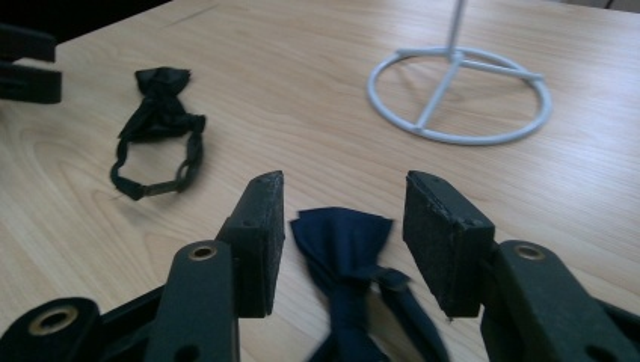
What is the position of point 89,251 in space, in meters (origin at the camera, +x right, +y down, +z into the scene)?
(-0.126, 0.039, 0.179)

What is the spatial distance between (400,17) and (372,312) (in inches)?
13.52

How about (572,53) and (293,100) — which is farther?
(572,53)

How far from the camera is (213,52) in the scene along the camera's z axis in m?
0.338

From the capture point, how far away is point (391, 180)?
20.2cm

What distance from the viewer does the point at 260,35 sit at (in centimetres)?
35.8

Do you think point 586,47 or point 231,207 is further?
point 586,47

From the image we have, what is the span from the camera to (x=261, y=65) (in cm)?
31.2

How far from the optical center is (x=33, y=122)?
0.882 feet

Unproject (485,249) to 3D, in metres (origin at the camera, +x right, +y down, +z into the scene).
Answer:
(0.036, 0.015, 0.072)

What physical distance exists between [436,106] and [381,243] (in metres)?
0.135

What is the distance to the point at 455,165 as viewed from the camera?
0.680 feet

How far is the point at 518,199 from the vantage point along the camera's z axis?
0.611 ft

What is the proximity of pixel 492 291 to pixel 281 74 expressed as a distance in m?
0.268

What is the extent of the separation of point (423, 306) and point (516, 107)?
0.181 m

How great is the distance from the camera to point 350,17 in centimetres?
37.7

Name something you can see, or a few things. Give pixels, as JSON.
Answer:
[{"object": "navy bow tie", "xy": [343, 261]}]

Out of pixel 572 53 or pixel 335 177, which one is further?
pixel 572 53
